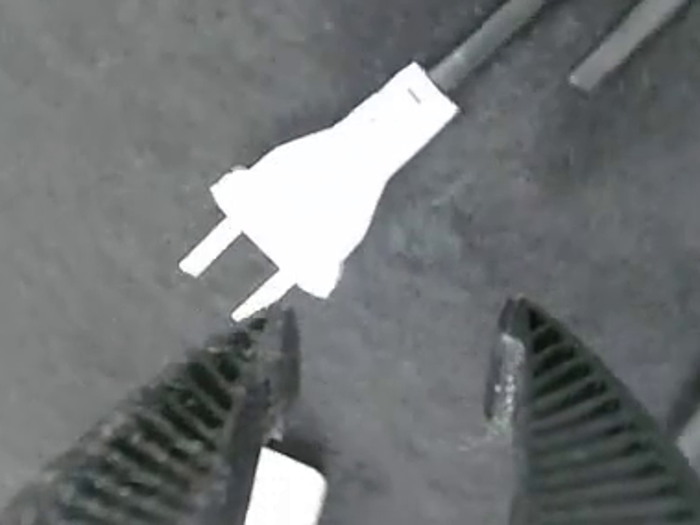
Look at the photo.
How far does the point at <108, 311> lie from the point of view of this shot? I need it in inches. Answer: 6.6 in
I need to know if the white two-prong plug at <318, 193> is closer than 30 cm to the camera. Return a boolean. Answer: true
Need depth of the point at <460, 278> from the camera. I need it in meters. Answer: 0.149 m
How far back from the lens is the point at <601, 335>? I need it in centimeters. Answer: 14.9 cm
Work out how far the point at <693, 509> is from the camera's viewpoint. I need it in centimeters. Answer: 8.9 cm
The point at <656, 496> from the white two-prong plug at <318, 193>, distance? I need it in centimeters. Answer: 7.3 cm
